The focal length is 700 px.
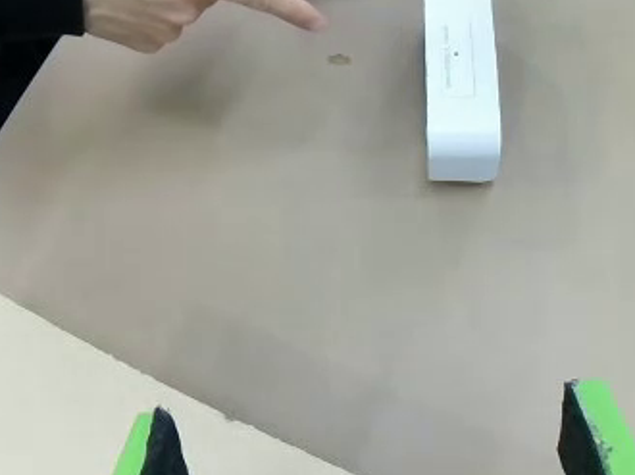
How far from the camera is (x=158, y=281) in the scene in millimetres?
492

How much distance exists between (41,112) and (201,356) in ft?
0.83

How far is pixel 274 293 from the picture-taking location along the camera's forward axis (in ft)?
1.58

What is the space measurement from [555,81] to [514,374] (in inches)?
8.84

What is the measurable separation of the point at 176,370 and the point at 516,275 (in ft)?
0.80

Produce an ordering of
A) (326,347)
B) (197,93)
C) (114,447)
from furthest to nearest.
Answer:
(197,93)
(326,347)
(114,447)

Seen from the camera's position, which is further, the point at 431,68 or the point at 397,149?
the point at 397,149

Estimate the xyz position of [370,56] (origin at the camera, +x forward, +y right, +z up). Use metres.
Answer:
(0.529, 0.041, 0.141)

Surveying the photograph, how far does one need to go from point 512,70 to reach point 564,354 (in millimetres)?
219

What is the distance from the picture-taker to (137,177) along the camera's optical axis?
0.52m

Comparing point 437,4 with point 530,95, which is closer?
point 437,4

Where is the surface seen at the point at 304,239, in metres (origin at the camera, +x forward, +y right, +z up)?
(0.489, -0.009, -0.001)

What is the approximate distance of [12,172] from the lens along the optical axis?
1.756 ft

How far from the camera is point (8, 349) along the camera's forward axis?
376mm

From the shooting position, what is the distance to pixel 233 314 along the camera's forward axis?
47.8 centimetres

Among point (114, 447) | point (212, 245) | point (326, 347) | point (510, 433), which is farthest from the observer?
point (212, 245)

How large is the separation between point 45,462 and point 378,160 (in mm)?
304

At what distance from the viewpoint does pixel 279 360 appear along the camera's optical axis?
465 mm

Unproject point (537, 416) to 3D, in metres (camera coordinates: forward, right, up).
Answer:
(0.434, 0.144, -0.119)

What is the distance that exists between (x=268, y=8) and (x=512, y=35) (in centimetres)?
21.6

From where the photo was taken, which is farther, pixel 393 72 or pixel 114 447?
pixel 393 72

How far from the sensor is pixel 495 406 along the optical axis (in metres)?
0.44

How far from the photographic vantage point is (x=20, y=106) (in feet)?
1.82
